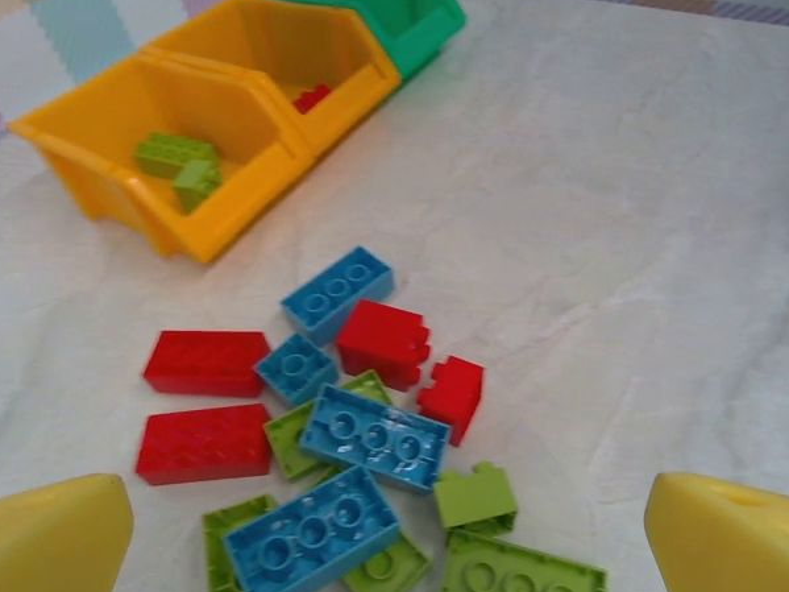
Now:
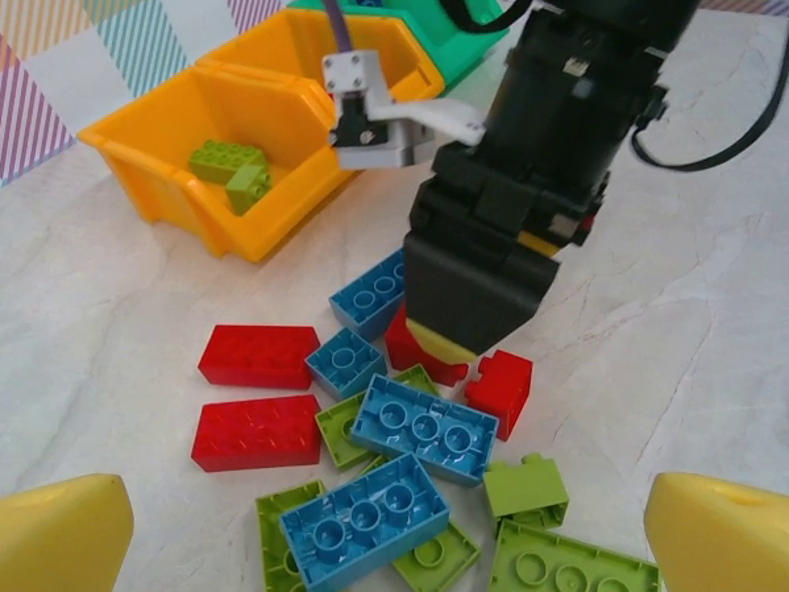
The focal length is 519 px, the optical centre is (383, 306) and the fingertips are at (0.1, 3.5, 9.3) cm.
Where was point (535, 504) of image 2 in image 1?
[485, 514]
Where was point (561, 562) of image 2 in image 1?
[511, 570]
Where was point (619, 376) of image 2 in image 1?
[570, 379]
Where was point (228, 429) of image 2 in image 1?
[174, 441]
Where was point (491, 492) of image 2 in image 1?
[442, 502]
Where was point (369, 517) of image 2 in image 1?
[317, 533]
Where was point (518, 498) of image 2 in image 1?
[469, 508]
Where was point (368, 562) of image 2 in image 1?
[318, 578]
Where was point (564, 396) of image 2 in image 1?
[516, 400]
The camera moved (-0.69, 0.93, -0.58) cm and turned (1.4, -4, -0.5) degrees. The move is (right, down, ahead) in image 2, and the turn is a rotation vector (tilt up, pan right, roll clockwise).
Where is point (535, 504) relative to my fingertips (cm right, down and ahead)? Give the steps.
Same point in image 1: (485, 514)
Lens distortion: small
Without the rotation = (485, 514) rotated by (-1.4, 4, 0.5) degrees = (523, 534)
Shift in y = 534 - 504 = 30 px
Pixels from centre = 534 - 306 = 228 px
Depth = (focal length · move down - pixels from centre · move ahead) / shift = (519 · 0.93 - 228 · (-0.58)) / 30 = (482.67 - (-132.24)) / 30 = 614.91 / 30 = 20.5 cm
Right of the camera = (x - centre x) · depth / focal length = (535 - 383) · 20.5 / 519 = 6.0 cm
Down from the camera = (y - centre y) · depth / focal length = (504 - 306) · 20.5 / 519 = 7.8 cm
From the fingertips = (right, down, depth) - fingertips = (6.0, 7.8, 20.5) - (0.1, 3.5, 9.3) = (5.9, 4.3, 11.2) cm
If I closed now, would that point be between the fingertips? no
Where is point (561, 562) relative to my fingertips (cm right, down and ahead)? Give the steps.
Same point in image 1: (511, 570)
Lens distortion: small
Without the rotation = (511, 570) rotated by (-1.4, 4, 0.5) degrees = (550, 593)
Shift in y = 593 - 562 = 31 px
Pixels from centre = 593 - 306 = 287 px
Depth = (focal length · move down - pixels from centre · move ahead) / shift = (519 · 0.93 - 287 · (-0.58)) / 31 = (482.67 - (-166.46)) / 31 = 649.13 / 31 = 20.9 cm
Right of the camera ≈ 7.3 cm
Down from the camera ≈ 10.4 cm
From the fingertips = (right, down, depth) - fingertips = (7.3, 10.4, 20.9) - (0.1, 3.5, 9.3) = (7.2, 6.9, 11.6) cm
If I closed now, would that point be between the fingertips? no
